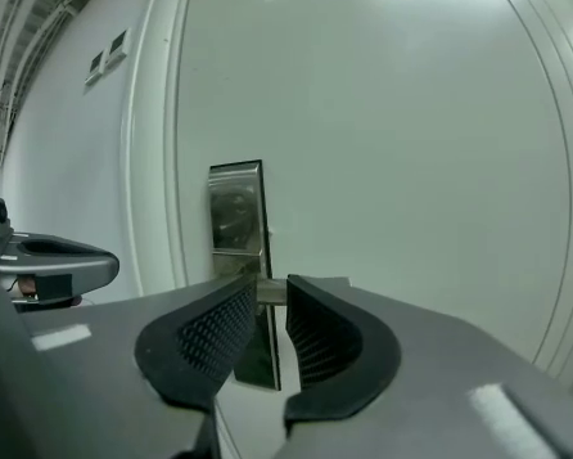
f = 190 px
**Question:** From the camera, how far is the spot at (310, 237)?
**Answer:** 21.2 cm.

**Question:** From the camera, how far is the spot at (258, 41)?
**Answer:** 17.3 cm.

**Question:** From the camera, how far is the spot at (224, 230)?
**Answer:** 22.5 cm.

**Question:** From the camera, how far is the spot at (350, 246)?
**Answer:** 20.5 cm.

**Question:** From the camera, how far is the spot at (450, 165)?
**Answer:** 16.4 cm.

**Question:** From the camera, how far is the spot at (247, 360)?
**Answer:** 26.0 cm.

